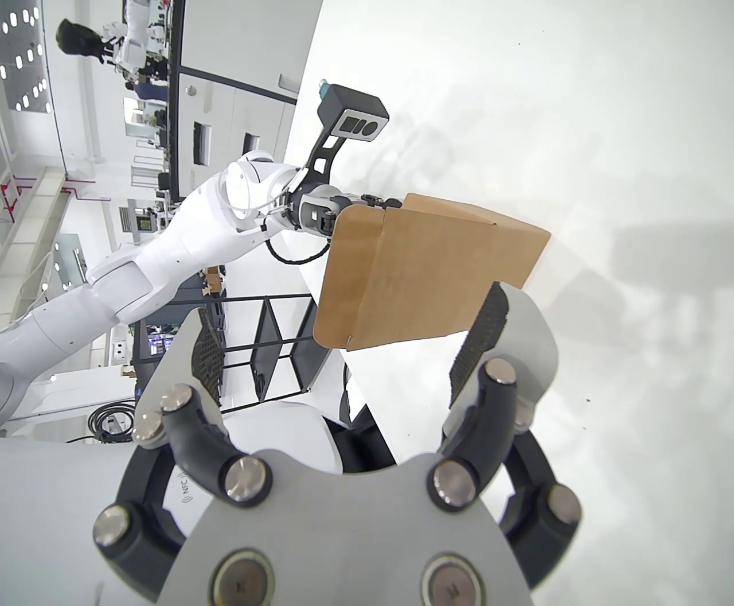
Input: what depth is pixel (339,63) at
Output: Approximately 420 millimetres.
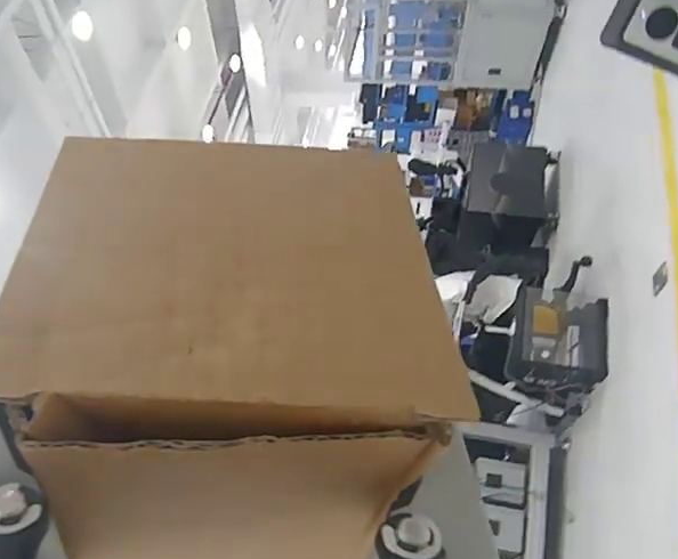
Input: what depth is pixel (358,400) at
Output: Approximately 88 millimetres.
